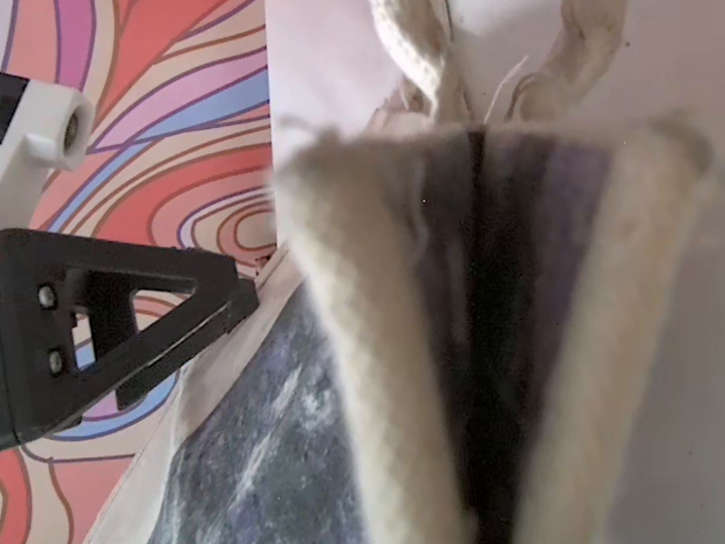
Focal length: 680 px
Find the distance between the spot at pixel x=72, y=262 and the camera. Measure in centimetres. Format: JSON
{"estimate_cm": 28.1}
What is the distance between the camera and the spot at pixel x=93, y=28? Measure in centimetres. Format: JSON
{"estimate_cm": 54.7}
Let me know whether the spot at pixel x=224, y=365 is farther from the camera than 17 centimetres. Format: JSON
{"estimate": true}
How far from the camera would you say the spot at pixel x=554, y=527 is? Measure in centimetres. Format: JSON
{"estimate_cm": 6.5}
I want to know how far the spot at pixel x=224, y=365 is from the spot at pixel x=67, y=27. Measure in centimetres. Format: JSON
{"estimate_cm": 35.0}
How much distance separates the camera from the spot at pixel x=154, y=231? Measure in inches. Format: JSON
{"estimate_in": 25.3}
